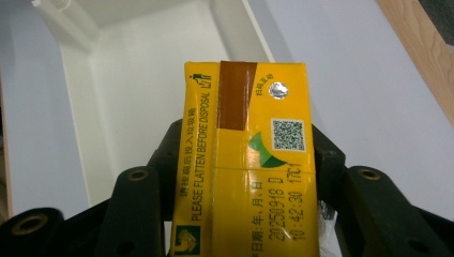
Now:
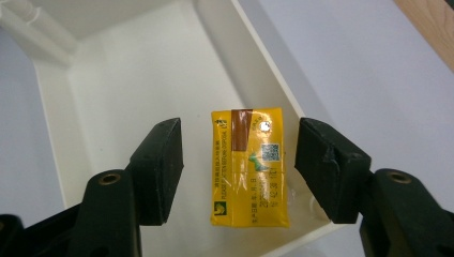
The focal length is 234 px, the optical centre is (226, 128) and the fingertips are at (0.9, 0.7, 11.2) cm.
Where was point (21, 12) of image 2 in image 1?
[56, 0]
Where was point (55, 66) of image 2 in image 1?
[78, 51]
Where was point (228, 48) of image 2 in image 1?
[238, 50]
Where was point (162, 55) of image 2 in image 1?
[177, 50]
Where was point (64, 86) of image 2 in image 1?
[86, 70]
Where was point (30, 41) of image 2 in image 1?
[60, 26]
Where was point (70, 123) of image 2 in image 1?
[90, 105]
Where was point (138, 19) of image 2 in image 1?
[157, 14]
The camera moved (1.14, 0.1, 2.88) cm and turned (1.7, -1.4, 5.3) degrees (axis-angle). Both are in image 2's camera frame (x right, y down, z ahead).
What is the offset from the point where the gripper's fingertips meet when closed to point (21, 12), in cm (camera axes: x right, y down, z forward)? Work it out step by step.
Same point in image 1: (56, 0)
Lens distortion: small
With the camera's turn undone = (56, 0) rotated by (-1.7, 1.4, -5.3) degrees = (57, 26)
Disparity in x = 57 - 21 = 36 px
Pixels from centre = 57 - 226 = -169 px
Depth = (focal length × move right - pixels from centre × move ahead) / disparity = (234 × 1.14 - (-169) × 2.88) / 36 = (266.76 - (-486.72)) / 36 = 753.48 / 36 = 20.9 cm
Right of the camera ≈ -18.4 cm
Down from the camera ≈ -10.5 cm
Offset = (right, down, depth) - fingertips = (-18.4, -10.5, 20.9) - (0.9, 0.7, 11.2) = (-19.3, -11.2, 9.7) cm
Between the fingers? no
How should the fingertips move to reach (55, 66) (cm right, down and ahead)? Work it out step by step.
Same point in image 1: (78, 51)
Lens distortion: small
With the camera's turn undone = (78, 51) rotated by (-1.7, 1.4, -5.3) degrees = (81, 73)
Disparity in x = 81 - 55 = 26 px
Pixels from centre = 81 - 226 = -145 px
Depth = (focal length × move right - pixels from centre × move ahead) / disparity = (234 × 1.14 - (-145) × 2.88) / 26 = (266.76 - (-417.6)) / 26 = 684.36 / 26 = 26.3 cm
Right of the camera ≈ -19.5 cm
Down from the camera ≈ -7.0 cm
Offset = (right, down, depth) - fingertips = (-19.5, -7.0, 26.3) - (0.9, 0.7, 11.2) = (-20.4, -7.7, 15.1) cm
Between the fingers? no
